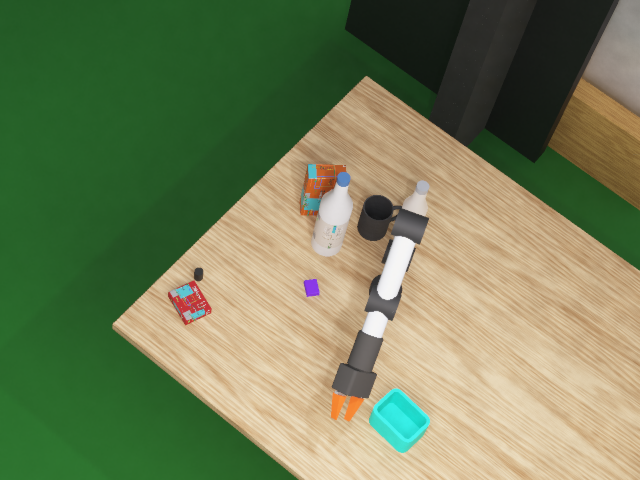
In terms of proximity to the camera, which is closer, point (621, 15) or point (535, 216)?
point (535, 216)

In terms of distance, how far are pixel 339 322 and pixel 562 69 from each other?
4.524 feet

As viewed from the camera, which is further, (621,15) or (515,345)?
(621,15)

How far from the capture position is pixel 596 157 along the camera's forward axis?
446.3 centimetres

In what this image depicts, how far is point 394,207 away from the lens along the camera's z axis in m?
3.271

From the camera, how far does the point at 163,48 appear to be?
4.585 metres

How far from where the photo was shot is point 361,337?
2.814m

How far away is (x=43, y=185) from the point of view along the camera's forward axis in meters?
4.260

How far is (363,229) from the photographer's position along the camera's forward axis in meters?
3.289

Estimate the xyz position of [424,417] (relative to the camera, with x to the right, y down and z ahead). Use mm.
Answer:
(235, 400, 3029)

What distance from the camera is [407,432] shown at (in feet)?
10.082

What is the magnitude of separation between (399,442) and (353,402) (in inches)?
8.43

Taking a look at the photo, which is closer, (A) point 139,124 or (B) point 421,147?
(B) point 421,147

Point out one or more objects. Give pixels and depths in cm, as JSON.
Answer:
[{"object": "bin", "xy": [399, 420], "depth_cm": 308.5}, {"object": "box", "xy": [317, 186], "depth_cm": 321.0}]

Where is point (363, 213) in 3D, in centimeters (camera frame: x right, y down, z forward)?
(10.5, -6.4, 324.9)

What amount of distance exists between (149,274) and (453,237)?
118.1 centimetres

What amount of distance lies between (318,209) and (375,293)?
1.790ft

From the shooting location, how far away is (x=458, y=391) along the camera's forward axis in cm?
314.4
